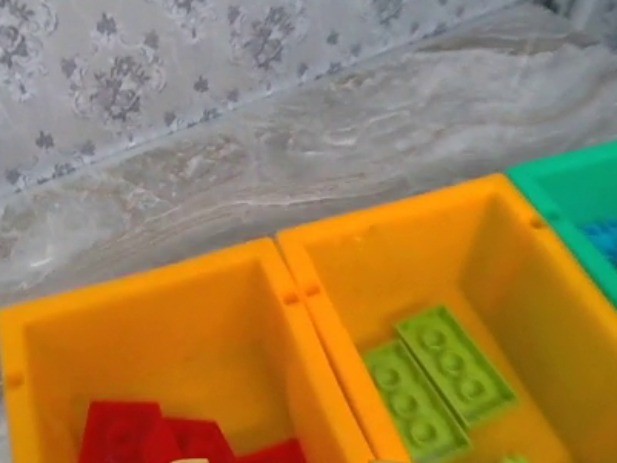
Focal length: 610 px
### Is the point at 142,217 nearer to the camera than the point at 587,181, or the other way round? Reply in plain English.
The point at 587,181 is closest.

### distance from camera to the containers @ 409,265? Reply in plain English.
The containers @ 409,265 sit about 31.3 cm away.

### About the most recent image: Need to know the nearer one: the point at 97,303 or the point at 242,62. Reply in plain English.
It looks like the point at 97,303 is nearer.

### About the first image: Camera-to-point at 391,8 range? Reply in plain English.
The camera is 50.3 cm from the point at 391,8.

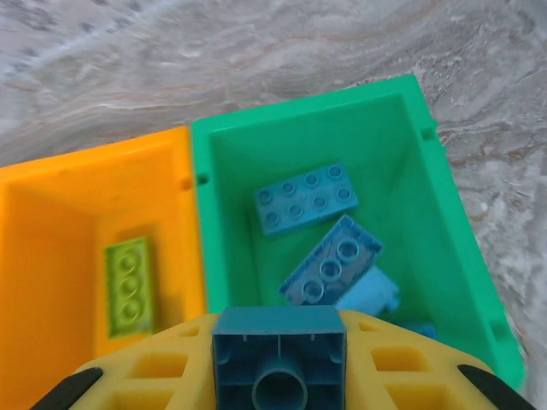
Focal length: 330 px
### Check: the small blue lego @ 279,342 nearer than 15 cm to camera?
yes

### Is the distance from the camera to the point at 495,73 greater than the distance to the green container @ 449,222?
yes

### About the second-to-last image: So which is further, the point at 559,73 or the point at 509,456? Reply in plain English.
Looks like the point at 559,73.

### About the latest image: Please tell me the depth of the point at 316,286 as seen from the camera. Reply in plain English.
Close to 19.6 cm.

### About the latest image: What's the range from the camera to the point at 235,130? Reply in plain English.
The depth is 17.6 cm.

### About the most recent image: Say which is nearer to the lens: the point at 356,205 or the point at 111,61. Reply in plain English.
It's the point at 356,205.

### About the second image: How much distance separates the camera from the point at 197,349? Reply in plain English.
The point at 197,349 sits about 7.1 cm away.

